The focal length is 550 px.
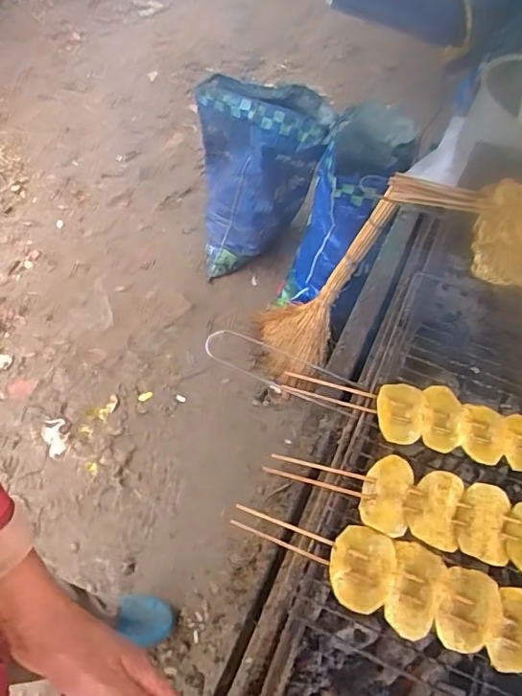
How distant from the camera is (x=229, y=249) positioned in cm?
149.5

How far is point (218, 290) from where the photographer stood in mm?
1526

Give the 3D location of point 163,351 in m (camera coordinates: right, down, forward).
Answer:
(-0.249, 0.009, 1.410)

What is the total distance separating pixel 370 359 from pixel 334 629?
46.9cm

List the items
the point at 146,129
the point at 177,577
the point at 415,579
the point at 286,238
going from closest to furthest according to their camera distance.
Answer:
the point at 415,579, the point at 177,577, the point at 286,238, the point at 146,129

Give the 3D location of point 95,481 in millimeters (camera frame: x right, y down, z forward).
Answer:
(-370, 299, 1232)

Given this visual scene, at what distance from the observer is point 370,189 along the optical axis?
1.071 m

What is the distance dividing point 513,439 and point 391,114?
93.3cm

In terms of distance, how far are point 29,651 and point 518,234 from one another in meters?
0.603

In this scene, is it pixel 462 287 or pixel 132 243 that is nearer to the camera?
pixel 462 287

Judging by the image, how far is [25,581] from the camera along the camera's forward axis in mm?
357

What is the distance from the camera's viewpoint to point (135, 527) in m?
1.184

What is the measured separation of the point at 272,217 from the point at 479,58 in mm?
586

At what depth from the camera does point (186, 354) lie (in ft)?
4.594

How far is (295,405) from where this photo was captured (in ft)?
4.385

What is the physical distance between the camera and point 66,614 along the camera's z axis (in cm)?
36.3

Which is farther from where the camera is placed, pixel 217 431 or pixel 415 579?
pixel 217 431

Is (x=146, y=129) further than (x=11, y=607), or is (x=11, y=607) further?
(x=146, y=129)

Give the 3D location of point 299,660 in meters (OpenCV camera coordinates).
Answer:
(0.032, 0.260, 0.458)

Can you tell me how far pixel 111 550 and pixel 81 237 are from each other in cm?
89.8

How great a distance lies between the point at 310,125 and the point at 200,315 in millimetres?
546

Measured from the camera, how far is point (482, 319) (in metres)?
0.718

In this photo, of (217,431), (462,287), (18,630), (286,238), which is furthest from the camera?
(286,238)
